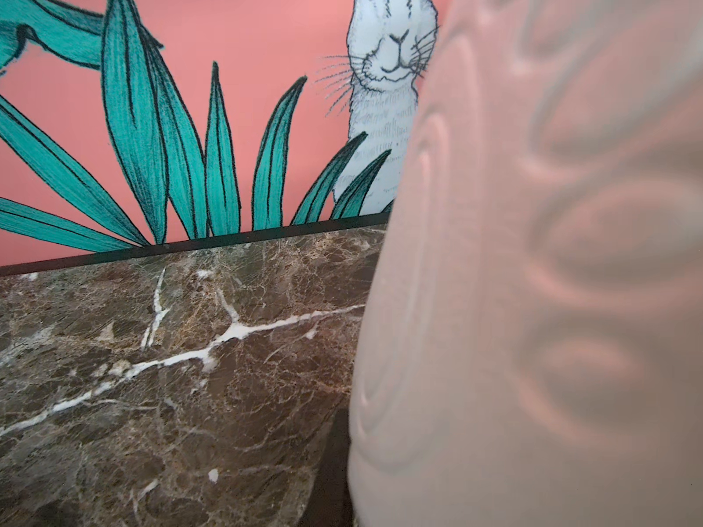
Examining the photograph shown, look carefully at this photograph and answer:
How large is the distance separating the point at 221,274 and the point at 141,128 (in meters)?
0.12

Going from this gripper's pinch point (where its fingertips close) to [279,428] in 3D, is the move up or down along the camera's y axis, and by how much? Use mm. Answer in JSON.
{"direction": "down", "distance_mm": 49}

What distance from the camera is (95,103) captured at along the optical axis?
218 mm

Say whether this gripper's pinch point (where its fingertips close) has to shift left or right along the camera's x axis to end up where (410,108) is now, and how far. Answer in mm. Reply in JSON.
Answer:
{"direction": "right", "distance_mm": 47}

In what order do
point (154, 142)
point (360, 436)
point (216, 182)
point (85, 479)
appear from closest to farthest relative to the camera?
point (360, 436), point (85, 479), point (154, 142), point (216, 182)

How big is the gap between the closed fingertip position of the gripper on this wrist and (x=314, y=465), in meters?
0.10

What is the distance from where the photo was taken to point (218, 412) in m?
0.20

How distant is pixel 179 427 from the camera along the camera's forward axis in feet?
0.64

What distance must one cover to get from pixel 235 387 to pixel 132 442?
0.07 meters

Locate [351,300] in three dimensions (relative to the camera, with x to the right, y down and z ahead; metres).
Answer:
(0.000, 0.027, 0.236)

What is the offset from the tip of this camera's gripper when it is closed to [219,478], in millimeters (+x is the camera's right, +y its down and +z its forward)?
(-79, 69, 80)

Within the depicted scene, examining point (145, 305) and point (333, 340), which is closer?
point (333, 340)

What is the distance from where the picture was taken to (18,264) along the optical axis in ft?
1.00

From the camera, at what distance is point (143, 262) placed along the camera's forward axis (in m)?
0.28

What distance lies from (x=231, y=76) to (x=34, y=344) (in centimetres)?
25.1

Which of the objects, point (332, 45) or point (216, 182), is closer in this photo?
point (332, 45)

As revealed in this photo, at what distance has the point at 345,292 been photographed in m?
0.24

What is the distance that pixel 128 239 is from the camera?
0.31 metres

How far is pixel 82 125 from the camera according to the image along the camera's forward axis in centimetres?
22.8

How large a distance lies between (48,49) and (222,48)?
10.9 centimetres

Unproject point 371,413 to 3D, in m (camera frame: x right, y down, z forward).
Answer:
(0.004, 0.031, 0.066)

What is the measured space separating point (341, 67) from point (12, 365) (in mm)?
327

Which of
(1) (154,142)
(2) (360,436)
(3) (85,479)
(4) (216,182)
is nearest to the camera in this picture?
(2) (360,436)

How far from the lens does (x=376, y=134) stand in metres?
0.26

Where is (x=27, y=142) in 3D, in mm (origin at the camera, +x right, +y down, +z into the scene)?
(-252, -89, 232)

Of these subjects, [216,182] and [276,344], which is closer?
[276,344]

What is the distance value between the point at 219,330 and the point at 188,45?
191mm
